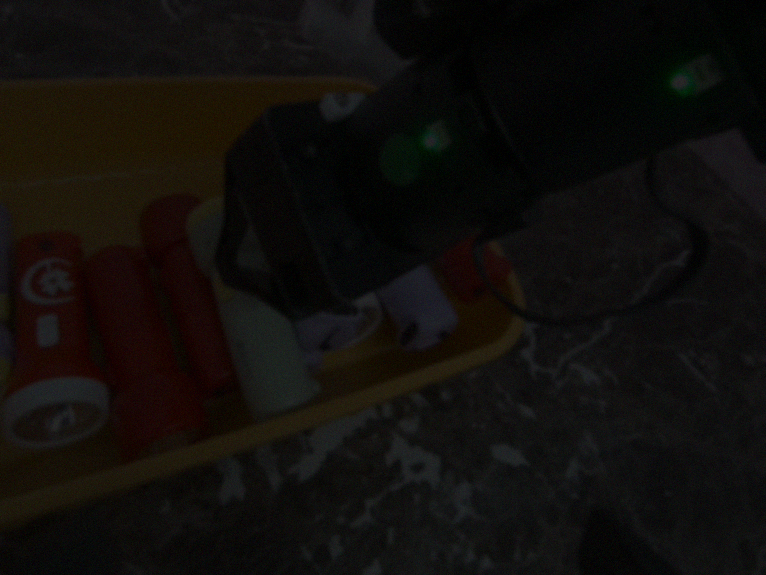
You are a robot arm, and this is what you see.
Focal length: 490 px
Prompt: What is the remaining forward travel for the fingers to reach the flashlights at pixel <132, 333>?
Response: 0.161 meters in the pointing direction.

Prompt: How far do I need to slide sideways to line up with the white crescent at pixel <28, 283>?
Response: Roughly 0.174 meters to the left.

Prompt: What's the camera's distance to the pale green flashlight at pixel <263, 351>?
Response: The pale green flashlight at pixel <263, 351> sits about 0.252 meters away.

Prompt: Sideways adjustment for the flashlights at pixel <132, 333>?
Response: Just about 0.115 meters to the left.

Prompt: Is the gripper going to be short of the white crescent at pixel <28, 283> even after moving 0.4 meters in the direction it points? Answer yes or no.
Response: No.

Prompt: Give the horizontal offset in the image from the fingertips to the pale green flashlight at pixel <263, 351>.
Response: About 0.040 meters to the left.

